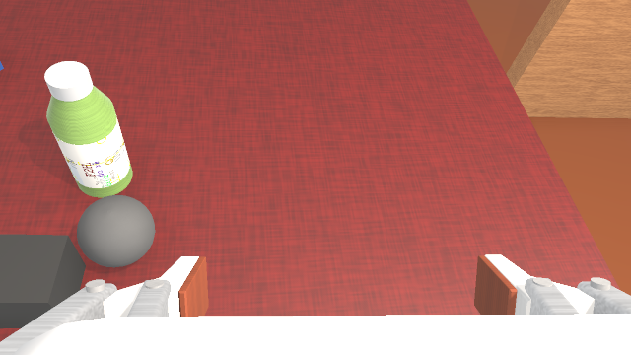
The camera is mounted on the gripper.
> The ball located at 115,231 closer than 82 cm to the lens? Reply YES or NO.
YES
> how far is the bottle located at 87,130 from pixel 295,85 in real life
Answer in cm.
around 26.2 cm
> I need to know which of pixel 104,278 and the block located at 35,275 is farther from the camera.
pixel 104,278
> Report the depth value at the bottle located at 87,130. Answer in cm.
around 36.0 cm
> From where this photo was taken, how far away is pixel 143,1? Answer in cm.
around 61.3 cm
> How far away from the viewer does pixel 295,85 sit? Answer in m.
around 0.558 m
